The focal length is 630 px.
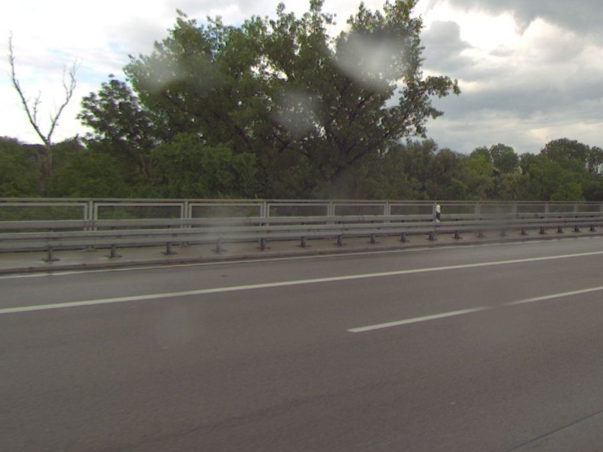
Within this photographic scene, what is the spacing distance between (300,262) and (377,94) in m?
25.2

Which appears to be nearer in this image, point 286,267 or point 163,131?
point 286,267

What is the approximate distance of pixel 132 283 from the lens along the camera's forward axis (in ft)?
37.3

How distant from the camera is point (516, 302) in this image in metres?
8.91

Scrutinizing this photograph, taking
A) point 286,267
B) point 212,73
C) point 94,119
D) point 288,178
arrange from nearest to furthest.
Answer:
point 286,267
point 288,178
point 212,73
point 94,119

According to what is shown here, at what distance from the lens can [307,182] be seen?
34.3 meters

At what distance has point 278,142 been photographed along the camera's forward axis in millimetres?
38804

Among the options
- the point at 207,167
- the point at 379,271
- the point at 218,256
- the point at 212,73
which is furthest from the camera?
the point at 212,73

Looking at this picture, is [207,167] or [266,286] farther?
[207,167]

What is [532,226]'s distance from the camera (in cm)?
2386

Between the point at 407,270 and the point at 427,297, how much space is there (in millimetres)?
3605

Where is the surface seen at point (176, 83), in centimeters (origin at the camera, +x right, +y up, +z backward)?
(-697, 776, -3625)

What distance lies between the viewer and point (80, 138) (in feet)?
160

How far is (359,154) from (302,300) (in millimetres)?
26510

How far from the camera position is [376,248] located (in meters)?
18.5

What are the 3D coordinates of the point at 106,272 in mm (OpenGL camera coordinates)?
(-3823, -869, -13048)

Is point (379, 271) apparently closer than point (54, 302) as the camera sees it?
No

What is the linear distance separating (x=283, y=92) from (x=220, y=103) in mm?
6345

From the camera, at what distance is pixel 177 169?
97.6ft

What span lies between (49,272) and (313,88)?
2099cm

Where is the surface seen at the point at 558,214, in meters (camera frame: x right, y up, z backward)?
(10.76, 0.44, -25.35)

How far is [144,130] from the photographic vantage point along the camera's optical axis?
4664 centimetres

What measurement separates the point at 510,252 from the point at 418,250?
260 centimetres
